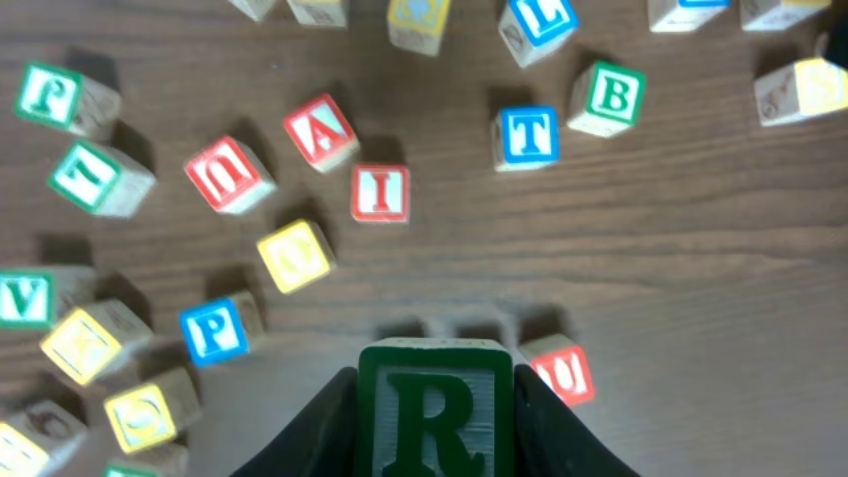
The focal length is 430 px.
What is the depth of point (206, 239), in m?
0.26
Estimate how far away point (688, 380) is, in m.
0.27
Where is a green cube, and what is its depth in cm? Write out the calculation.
Location: (433, 391)
Edges: (359, 407), (512, 407)
Apparent size = 512 - 359 = 153 px
Physical size ≈ 2.9 cm
Depth = focal length * physical size / apparent size = 430 * 2.9 / 153 = 8.2 cm
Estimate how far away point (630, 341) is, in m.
0.27
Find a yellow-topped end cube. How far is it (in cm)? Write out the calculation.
Location: (81, 346)
Edges: (59, 325), (103, 369)
Apparent size = sqrt((103 - 59)^2 + (369 - 325)^2) = 62 px
Physical size ≈ 3.2 cm
Depth = focal length * physical size / apparent size = 430 * 3.2 / 62 = 22.2 cm
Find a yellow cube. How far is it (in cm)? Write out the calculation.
Location: (296, 252)
Edges: (269, 269), (325, 241)
Apparent size = sqrt((325 - 269)^2 + (269 - 241)^2) = 63 px
Physical size ≈ 3.3 cm
Depth = focal length * physical size / apparent size = 430 * 3.3 / 63 = 22.5 cm
